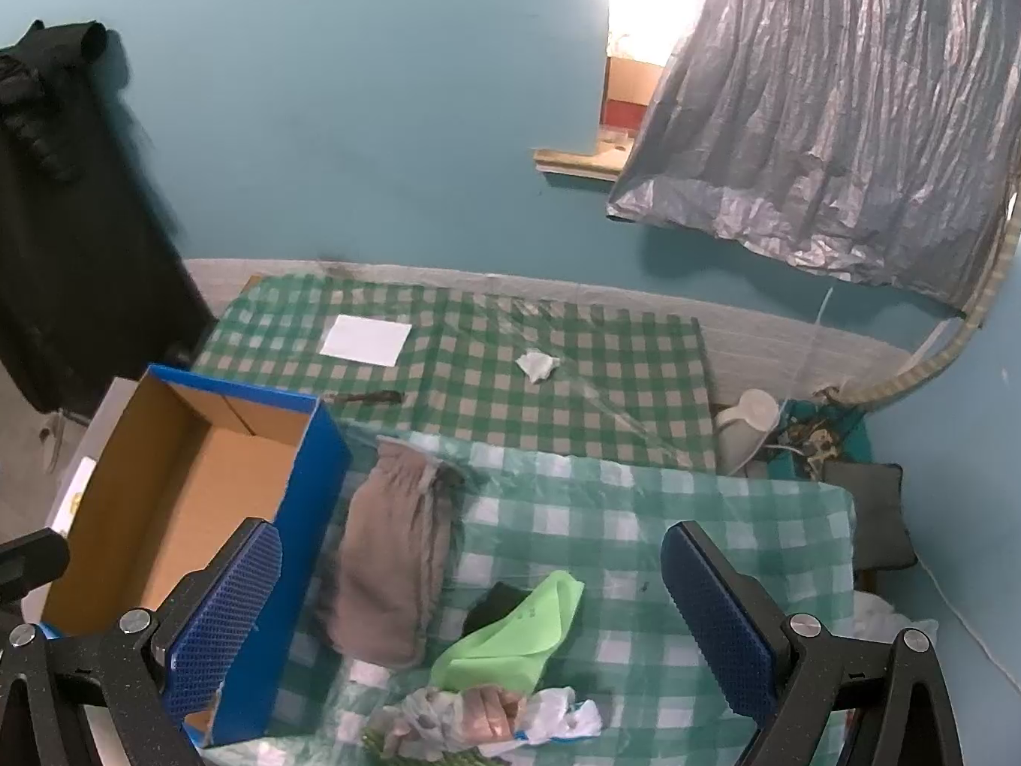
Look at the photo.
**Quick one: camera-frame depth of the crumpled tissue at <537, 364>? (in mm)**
937 millimetres

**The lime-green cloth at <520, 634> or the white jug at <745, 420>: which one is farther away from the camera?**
the white jug

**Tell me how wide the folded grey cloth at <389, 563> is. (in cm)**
9.7 centimetres

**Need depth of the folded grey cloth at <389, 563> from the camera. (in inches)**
14.7 inches

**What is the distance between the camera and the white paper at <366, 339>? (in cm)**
101.4 centimetres

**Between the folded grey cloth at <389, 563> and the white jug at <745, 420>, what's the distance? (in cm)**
95.2 centimetres

